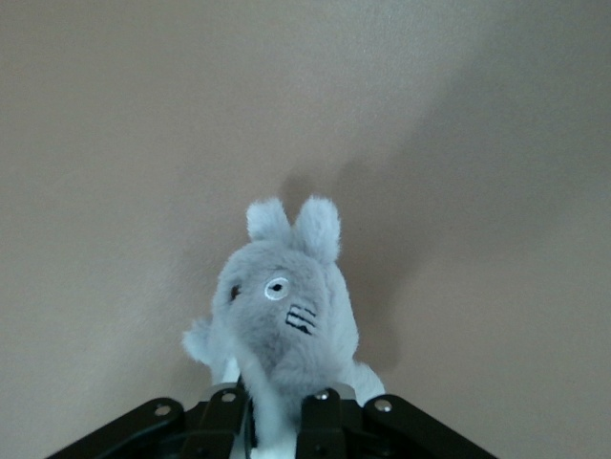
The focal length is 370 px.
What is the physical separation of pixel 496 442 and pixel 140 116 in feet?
0.926

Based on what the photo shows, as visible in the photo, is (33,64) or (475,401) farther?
(475,401)

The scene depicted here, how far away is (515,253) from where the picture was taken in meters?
0.201

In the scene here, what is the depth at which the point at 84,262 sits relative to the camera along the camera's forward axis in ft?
0.704

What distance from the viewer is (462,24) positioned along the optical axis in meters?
0.181

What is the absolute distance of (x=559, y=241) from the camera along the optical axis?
19.9cm

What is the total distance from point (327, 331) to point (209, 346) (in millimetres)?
53

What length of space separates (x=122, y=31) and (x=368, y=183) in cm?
15.2

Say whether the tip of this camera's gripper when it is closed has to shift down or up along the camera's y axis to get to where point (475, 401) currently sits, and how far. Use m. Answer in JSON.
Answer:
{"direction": "down", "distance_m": 0.042}

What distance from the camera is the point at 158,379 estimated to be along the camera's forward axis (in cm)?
22.6

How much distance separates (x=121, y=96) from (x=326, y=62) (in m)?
0.111

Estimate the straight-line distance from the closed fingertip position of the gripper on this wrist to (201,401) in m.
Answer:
0.048

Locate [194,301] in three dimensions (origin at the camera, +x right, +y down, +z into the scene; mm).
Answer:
(-66, 41, 215)

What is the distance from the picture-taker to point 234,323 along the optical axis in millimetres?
139

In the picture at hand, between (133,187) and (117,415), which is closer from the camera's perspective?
(133,187)

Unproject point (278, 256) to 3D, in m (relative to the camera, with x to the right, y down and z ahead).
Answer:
(-0.012, 0.011, 0.153)

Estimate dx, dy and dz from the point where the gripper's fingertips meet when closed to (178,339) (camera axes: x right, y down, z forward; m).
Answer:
(-0.067, 0.005, 0.056)

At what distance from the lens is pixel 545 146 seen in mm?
190

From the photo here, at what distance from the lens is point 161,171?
0.203 meters

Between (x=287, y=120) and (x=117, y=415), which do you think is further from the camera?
(x=117, y=415)

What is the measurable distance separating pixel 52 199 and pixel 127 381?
0.385ft

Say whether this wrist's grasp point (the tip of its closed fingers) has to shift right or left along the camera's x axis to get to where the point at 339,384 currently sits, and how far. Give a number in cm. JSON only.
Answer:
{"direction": "right", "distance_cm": 2.2}

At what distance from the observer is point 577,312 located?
0.675ft

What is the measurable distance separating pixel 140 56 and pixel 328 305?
16.2 cm

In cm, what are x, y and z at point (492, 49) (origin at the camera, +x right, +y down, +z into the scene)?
(9.2, -9.1, 18.2)
